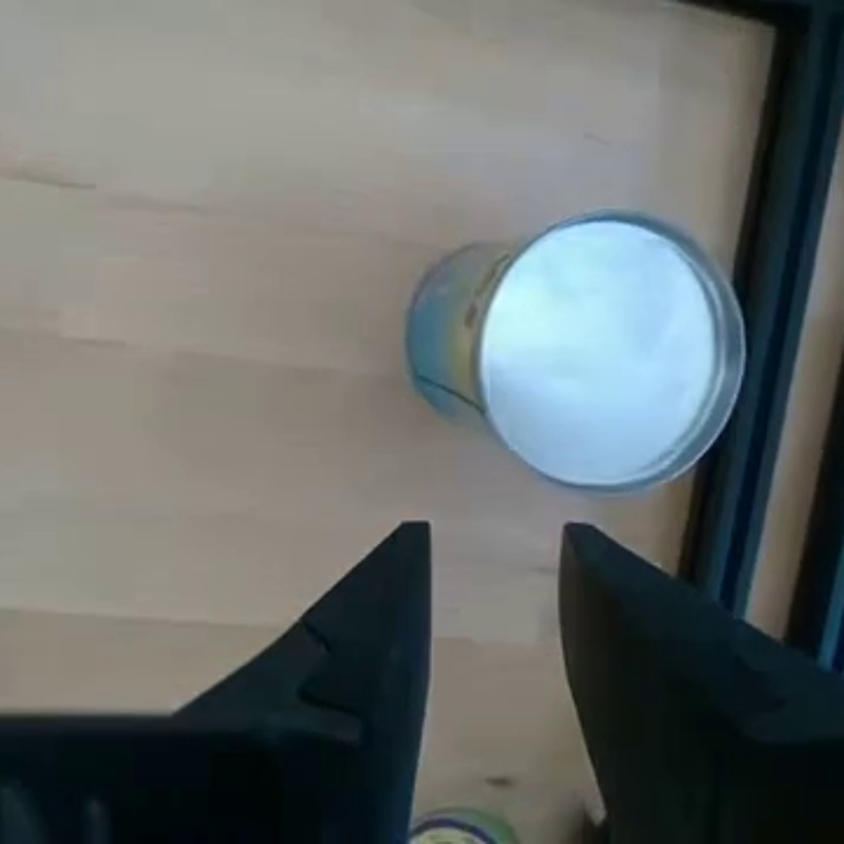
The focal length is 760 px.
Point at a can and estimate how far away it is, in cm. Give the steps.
Pixel: (587, 352)
Opposite edges: (545, 229), (612, 491)
Span in the image = √((612 - 545)² + (491 - 229)²) = 270 px
True span ≈ 6.5 cm
Depth = focal length · true span / span in the image = 760 · 6.5 / 270 = 18.3 cm
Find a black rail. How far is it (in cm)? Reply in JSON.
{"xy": [786, 352], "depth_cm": 27.7}
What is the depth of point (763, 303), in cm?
27.3
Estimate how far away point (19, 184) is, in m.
0.242
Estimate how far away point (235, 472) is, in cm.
26.4
